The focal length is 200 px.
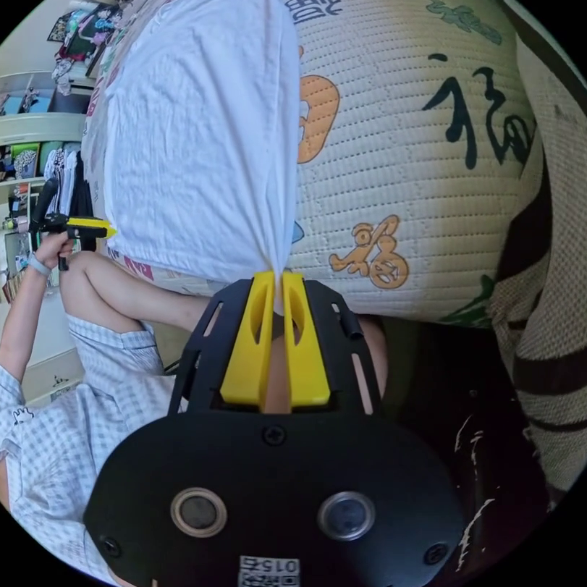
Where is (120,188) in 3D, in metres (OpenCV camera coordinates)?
(-0.362, -0.215, 0.292)

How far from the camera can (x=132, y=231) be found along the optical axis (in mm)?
301

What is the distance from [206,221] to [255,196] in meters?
0.075

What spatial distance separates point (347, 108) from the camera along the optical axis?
0.391 ft

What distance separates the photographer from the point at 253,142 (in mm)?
159

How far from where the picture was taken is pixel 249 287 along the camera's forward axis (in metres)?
0.104

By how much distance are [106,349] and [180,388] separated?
0.488 meters

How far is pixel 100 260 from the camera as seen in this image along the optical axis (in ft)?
1.254

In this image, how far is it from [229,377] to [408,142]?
0.182m

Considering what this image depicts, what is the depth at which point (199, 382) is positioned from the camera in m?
0.061

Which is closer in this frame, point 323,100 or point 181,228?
point 323,100

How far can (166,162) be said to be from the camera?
0.706 feet

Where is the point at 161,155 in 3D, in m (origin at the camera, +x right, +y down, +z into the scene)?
(-0.194, -0.201, 0.216)

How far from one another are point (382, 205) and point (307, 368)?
127 mm

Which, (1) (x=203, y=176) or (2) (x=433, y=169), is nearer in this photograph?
(2) (x=433, y=169)

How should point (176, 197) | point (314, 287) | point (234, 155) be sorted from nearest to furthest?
point (314, 287)
point (234, 155)
point (176, 197)

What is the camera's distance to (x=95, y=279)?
37.3cm

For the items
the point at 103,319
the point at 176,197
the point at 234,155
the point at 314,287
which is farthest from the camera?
the point at 103,319

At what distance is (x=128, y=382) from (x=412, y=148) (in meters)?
0.547

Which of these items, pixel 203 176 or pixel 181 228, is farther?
pixel 181 228

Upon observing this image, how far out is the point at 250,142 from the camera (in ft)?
0.524

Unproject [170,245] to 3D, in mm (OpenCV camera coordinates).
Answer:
(-178, -68, 255)

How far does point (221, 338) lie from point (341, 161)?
0.491ft
